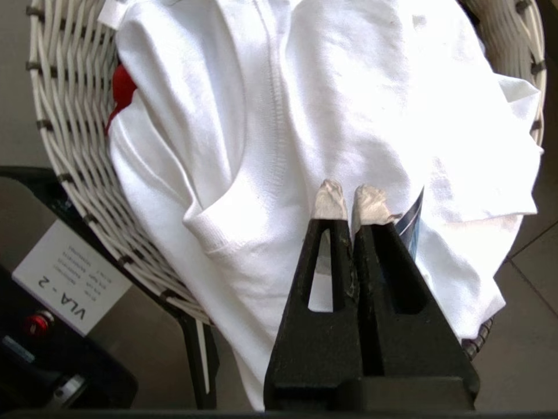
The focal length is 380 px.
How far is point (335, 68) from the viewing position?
7.15 inches

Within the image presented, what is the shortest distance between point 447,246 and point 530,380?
667 millimetres

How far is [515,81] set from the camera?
231mm

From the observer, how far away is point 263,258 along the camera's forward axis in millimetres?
194

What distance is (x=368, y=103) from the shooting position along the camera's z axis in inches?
6.95

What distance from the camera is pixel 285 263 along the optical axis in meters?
0.192

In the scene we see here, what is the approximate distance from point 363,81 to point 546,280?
0.619 m

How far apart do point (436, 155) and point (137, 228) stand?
262 mm

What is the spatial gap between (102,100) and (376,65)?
0.270 metres

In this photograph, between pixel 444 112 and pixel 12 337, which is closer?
pixel 444 112

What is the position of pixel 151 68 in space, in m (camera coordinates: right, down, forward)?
(-0.074, -0.083, 0.232)

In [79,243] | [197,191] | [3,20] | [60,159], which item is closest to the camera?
[197,191]

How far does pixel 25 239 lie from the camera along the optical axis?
1.393 feet

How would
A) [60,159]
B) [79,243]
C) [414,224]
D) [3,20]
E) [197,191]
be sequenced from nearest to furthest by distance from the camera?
[414,224] → [197,191] → [60,159] → [79,243] → [3,20]

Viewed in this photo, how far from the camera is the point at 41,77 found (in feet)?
1.019

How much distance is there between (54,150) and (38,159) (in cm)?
43.2

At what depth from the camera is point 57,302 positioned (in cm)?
43.6

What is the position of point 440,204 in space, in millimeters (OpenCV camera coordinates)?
(77, -2, 175)

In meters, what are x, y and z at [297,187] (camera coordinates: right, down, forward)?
(0.010, -0.011, 0.192)

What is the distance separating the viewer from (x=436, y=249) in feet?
0.575

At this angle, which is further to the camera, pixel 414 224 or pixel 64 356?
pixel 64 356

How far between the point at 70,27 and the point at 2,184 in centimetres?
19.6
